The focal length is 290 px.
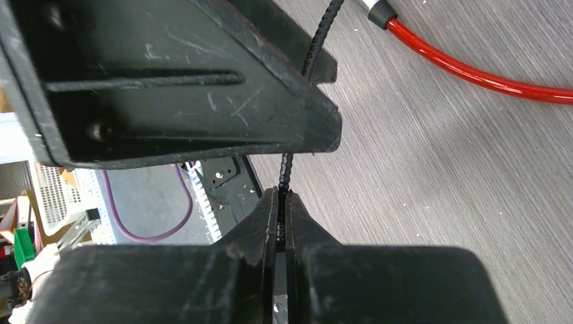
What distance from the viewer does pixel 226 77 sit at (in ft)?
0.28

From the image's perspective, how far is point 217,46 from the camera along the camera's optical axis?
3.19 inches

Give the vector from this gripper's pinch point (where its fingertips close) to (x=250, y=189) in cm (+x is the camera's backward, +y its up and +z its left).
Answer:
(-29.3, -2.3, 5.4)

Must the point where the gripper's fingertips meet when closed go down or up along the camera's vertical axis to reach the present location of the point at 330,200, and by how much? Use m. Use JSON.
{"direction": "down", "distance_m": 0.030}

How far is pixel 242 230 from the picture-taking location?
91mm

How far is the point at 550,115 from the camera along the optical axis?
0.25 meters

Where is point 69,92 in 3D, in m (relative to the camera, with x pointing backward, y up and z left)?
(-0.081, 0.020, 0.061)

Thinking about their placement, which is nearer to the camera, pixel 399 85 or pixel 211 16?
pixel 211 16

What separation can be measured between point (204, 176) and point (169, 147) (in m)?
0.41

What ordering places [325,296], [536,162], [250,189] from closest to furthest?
[325,296] < [536,162] < [250,189]

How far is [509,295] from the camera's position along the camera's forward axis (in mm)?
272

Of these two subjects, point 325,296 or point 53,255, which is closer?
point 325,296

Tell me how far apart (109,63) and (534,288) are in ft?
1.17

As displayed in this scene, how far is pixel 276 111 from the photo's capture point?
90 mm

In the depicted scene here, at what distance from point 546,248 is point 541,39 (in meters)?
0.18

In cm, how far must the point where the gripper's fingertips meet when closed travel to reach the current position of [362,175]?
21.5

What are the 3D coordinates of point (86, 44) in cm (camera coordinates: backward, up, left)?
(-8.2, 3.3, 5.7)

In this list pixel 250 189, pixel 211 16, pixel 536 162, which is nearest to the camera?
pixel 211 16

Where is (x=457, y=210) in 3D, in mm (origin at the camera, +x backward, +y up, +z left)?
(-291, -48, -169)

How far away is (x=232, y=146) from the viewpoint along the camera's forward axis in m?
0.10

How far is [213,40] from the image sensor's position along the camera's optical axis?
3.16 inches

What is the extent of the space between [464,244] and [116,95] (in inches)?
12.64

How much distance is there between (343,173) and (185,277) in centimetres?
33.5

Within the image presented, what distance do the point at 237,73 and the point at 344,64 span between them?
0.946 feet

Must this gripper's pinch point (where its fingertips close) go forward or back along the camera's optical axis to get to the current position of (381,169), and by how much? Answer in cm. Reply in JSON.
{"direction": "forward", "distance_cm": 18.2}

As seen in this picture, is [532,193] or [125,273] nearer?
[125,273]

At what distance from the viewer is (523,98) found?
25.5cm
